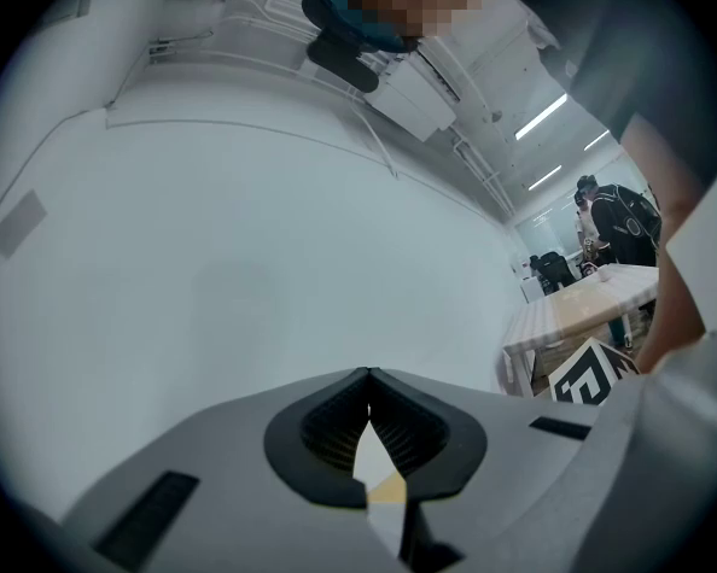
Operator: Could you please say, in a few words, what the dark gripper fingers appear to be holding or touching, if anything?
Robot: Nothing clearly held
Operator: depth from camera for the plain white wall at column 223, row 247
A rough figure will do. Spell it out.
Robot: Sixteen inches.
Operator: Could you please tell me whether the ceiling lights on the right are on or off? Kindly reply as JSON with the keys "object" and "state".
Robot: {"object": "ceiling lights", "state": "on"}
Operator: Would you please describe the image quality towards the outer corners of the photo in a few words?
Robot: Dark, with fisheye distortion
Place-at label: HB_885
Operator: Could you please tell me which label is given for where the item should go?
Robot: The item should go to the place labelled HB_885.
